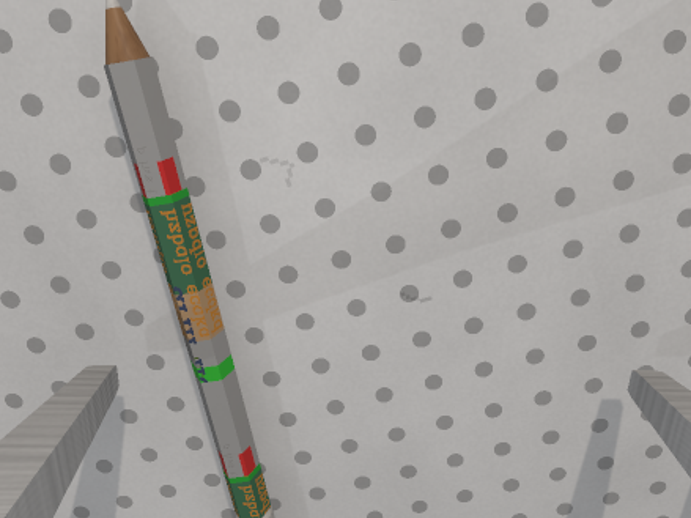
- How far does point (581, 13) lie from the point of view of this shot?
- From the viewpoint of this photo, point (581, 13) is 9.3 cm away.
- Tell me the distance from the camera to the pencil seen at (188, 273).
- The camera depth at the pencil seen at (188, 273) is 9.9 cm.
- Could you estimate how far point (43, 298) is from the camera?
- The distance between the camera and point (43, 298) comes out to 10.8 cm.
- At what distance from the camera does point (417, 276) appear?
- Point (417, 276) lies at roughly 10.8 cm from the camera.
- So is point (318, 303) further from the camera than 8 cm, would you say? True or false?
- true
- I'd like to know the distance between point (318, 303) and the pencil seen at (188, 273).
- The actual distance between point (318, 303) and the pencil seen at (188, 273) is close to 2.5 cm.
- what is distance of point (484, 484) to the camera
- The range from the camera to point (484, 484) is 12.7 cm.
- Estimate how far from the lens point (498, 370) is.
- The depth of point (498, 370) is 11.6 cm.
